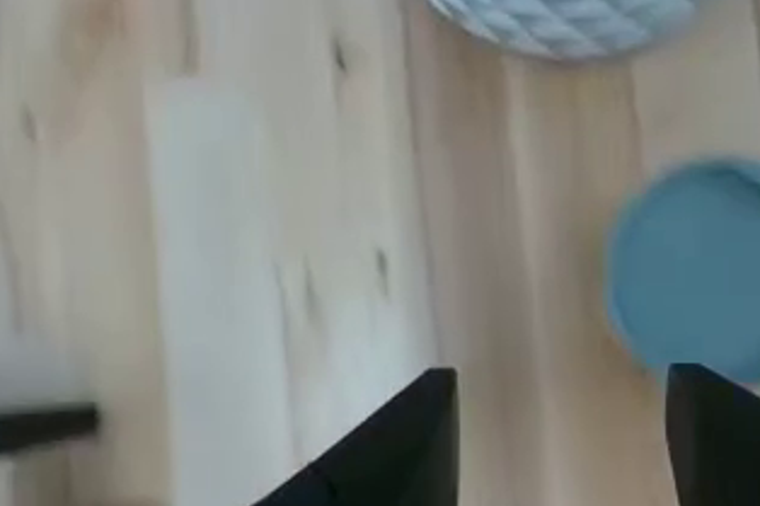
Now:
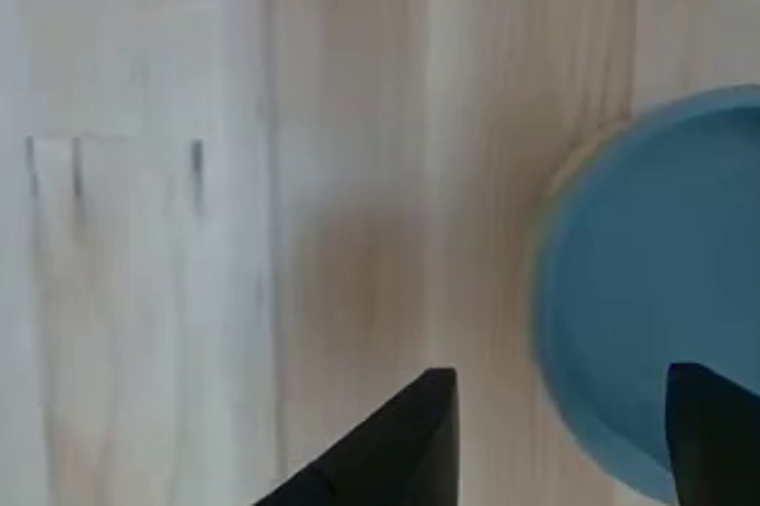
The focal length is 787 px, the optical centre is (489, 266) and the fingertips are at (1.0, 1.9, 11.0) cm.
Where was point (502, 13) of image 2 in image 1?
[559, 149]
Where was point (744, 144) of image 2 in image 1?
[705, 190]
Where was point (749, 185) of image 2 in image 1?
[712, 214]
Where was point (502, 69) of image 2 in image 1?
[563, 180]
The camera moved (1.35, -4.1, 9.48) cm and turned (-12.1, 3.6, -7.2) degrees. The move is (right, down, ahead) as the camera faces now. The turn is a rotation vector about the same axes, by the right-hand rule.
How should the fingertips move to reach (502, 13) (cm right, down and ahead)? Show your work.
Same point in image 1: (559, 149)
Lens distortion: small
Without the rotation = (559, 149) rotated by (12.1, -3.6, 7.2) degrees = (537, -20)
Shift in x = 537 − 502 = 35 px
Pixels from centre = 537 − 489 = 48 px
Depth = (focal length × move right − pixels from centre × move ahead) / shift = (787 × 1.35 − 48 × 9.48) / 35 = (1062.45 − 455.04) / 35 = 607.41 / 35 = 17.4 cm
Right of the camera = (x − centre x) × depth / focal length = (502 − 489) × 17.4 / 787 = 0.3 cm
Down from the camera = (y − centre y) × depth / focal length = (13 − 266) × 17.4 / 787 = -5.6 cm
From the fingertips = (right, down, depth) − fingertips = (0.3, -5.6, 17.4) − (1.0, 1.9, 11.0) = (-0.7, -7.5, 6.4) cm
Is that point where the fingertips would close? no
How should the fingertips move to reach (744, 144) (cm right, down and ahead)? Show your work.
Same point in image 1: (705, 190)
Lens distortion: small
Without the rotation = (705, 190) rotated by (12.1, -3.6, 7.2) degrees = (679, 45)
Shift in y = 45 − 144 = -99 px
Pixels from centre = 45 − 266 = -221 px
Depth = (focal length × move down − pixels from centre × move ahead) / shift = (787 × (-4.1) − (-221) × 9.48) / (-99) = (-3226.7 − (-2095.08)) / (-99) = -1131.62 / (-99) = 11.4 cm
Right of the camera = (x − centre x) × depth / focal length = (744 − 489) × 11.4 / 787 = 3.7 cm
Down from the camera = (y − centre y) × depth / focal length = (144 − 266) × 11.4 / 787 = -1.8 cm
From the fingertips = (right, down, depth) − fingertips = (3.7, -1.8, 11.4) − (1.0, 1.9, 11.0) = (2.7, -3.7, 0.4) cm
Is that point where the fingertips would close? no
